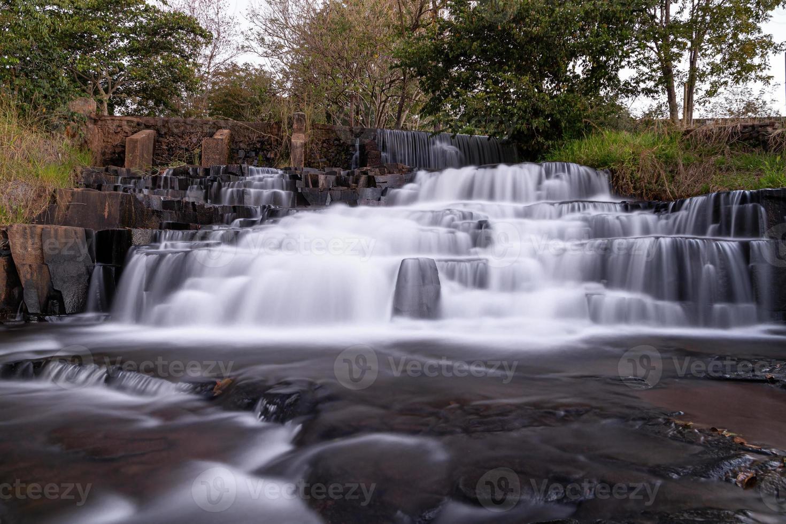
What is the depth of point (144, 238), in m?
5.879
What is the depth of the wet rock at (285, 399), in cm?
261.1
